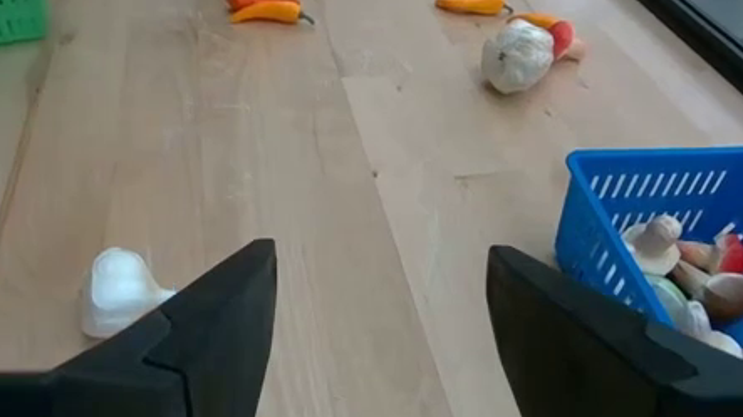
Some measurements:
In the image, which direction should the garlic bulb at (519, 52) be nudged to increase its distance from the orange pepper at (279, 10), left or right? right
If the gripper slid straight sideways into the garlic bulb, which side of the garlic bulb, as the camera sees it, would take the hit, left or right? left
